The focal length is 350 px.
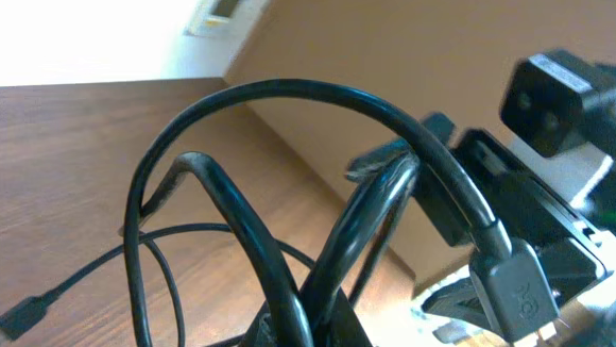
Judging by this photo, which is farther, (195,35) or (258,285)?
(195,35)

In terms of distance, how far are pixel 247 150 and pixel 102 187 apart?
1.219 ft

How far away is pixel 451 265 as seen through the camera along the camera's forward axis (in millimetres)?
905

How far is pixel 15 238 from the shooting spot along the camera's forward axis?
1.354 feet

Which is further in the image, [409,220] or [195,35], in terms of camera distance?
[409,220]

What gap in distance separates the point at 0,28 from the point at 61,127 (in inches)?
5.89

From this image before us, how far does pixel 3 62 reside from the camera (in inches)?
20.66

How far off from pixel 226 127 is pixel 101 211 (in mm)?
415

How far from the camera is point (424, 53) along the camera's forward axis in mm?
813

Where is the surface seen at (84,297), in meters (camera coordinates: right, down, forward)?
(-0.269, 0.149, 0.414)

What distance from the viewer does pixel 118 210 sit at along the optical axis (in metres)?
0.522

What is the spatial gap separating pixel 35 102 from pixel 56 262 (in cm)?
29.7

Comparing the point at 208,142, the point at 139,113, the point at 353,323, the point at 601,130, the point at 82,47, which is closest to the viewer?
the point at 353,323

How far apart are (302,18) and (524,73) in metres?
0.821

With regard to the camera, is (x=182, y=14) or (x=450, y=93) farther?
(x=450, y=93)

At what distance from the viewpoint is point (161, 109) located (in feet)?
2.477

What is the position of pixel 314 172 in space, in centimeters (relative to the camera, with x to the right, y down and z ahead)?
(2.1, -0.1, 98.6)

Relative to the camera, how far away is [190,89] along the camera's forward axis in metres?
0.878

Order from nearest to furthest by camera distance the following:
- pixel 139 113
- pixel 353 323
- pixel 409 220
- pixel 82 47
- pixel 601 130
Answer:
pixel 353 323 → pixel 601 130 → pixel 82 47 → pixel 139 113 → pixel 409 220

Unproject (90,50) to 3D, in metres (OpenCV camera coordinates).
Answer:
(-0.388, -0.219, 0.621)

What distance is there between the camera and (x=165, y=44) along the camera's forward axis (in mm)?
750

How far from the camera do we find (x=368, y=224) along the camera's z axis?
0.237 feet

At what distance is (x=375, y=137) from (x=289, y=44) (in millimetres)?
346
